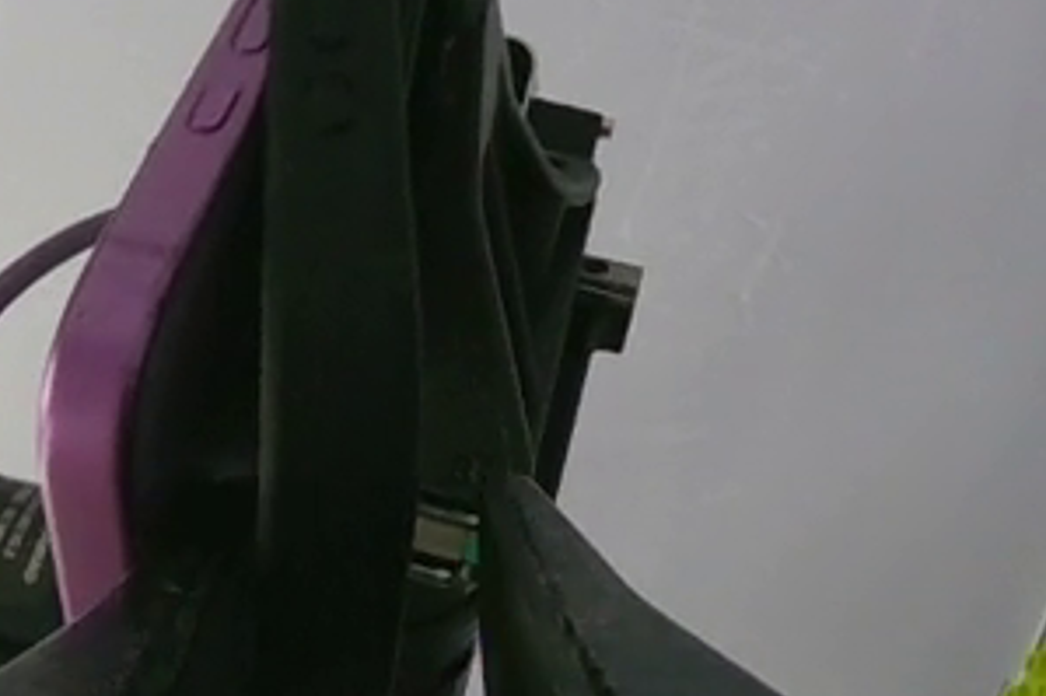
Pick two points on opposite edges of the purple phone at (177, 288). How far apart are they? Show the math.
True size ~ 1.3 cm
Endpoints: (91, 251), (229, 310)
Apparent size = sqrt((229 - 91)**2 + (310 - 251)**2) = 150 px
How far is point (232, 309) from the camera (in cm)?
13.1
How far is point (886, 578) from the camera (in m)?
0.731
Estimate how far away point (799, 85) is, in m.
0.698
